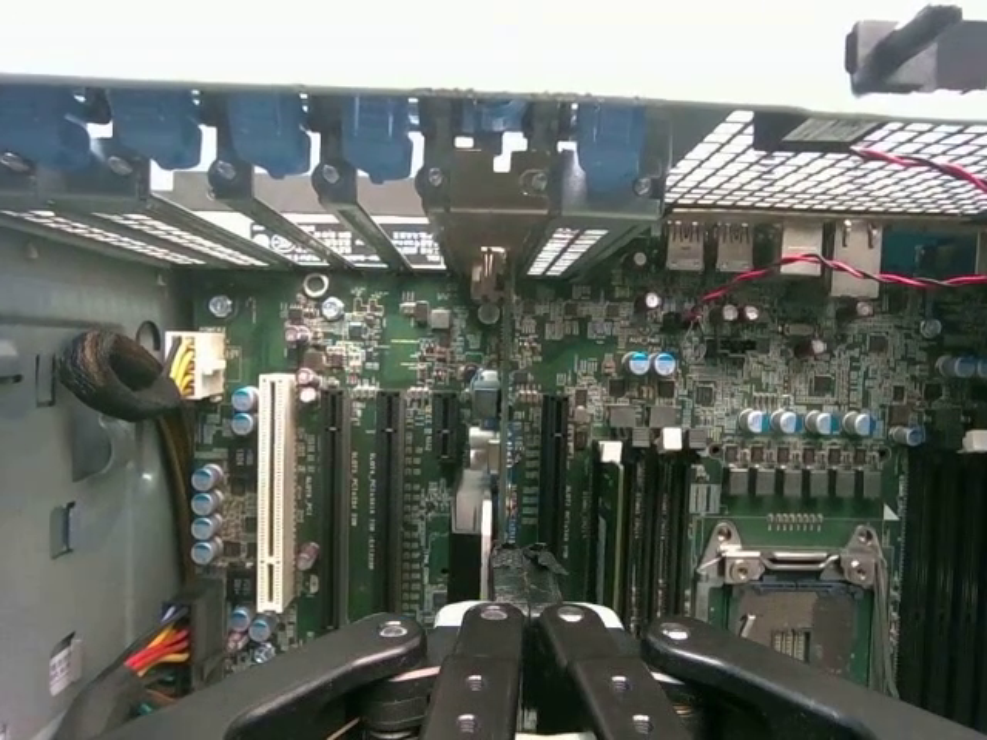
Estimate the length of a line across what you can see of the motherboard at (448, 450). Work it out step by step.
Physical size ~ 27.3 cm
Edges: (197, 442), (908, 465)
Size in the image = sqrt((908 - 197)**2 + (465 - 442)**2) = 711 px
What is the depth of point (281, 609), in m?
0.22
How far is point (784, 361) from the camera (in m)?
0.23
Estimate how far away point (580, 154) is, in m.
0.11
